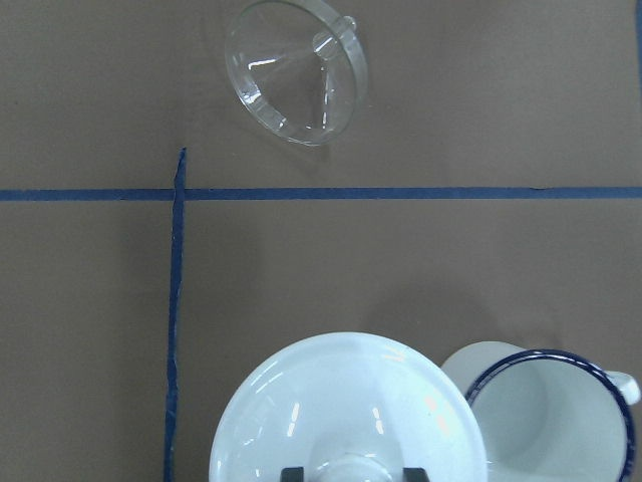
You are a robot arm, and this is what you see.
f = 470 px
Query: What's the distance from my viewpoint to the point at (179,123) in millimeters? Roughly is fine.
Result: 409 mm
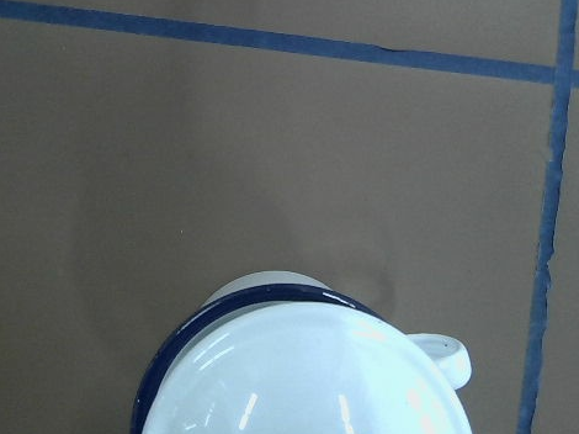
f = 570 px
Query: What's the distance from my viewpoint to the lid located at (298,401) in millimeters? Roughly is fine.
Result: 175 mm
